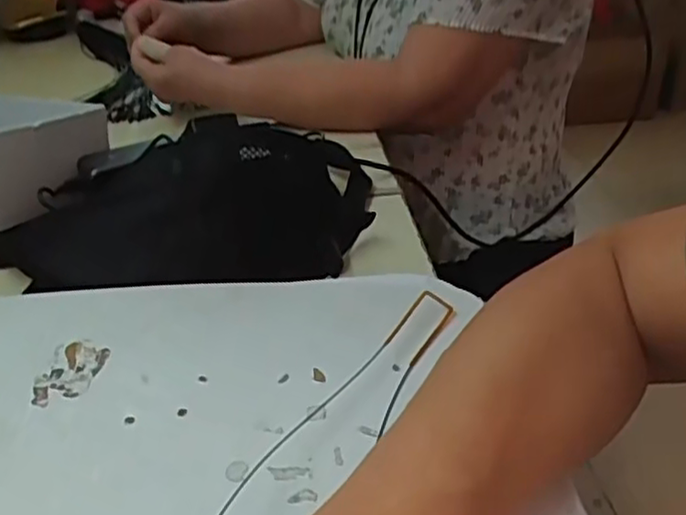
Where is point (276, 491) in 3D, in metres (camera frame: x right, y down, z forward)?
(-0.030, 0.104, 0.304)

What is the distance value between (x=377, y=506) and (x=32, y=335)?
253 mm

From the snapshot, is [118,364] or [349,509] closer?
[349,509]

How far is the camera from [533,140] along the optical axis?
903mm

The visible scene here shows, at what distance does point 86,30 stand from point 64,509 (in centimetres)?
103.0

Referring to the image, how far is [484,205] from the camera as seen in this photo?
2.906ft

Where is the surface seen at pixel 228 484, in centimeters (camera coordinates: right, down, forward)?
(-5.1, 10.1, 30.5)

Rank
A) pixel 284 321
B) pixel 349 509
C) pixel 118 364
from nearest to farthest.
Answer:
pixel 349 509, pixel 118 364, pixel 284 321

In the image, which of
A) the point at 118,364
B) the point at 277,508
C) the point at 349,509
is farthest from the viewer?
the point at 118,364

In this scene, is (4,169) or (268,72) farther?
(268,72)

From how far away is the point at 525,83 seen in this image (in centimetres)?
84.4

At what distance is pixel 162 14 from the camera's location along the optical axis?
2.719 feet

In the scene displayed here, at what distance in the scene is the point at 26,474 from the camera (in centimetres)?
31.0

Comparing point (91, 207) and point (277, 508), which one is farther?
point (91, 207)

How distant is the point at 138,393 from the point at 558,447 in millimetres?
204

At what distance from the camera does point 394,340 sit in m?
0.378

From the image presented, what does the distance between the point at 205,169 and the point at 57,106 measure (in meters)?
0.210

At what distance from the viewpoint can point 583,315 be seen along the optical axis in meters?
0.308

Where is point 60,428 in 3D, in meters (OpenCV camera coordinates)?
(-0.139, 0.084, 0.332)

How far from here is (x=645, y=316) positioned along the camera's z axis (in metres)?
0.308

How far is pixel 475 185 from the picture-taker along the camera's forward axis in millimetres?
871

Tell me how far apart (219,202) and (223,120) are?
6.4cm

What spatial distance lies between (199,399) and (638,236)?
0.227 m
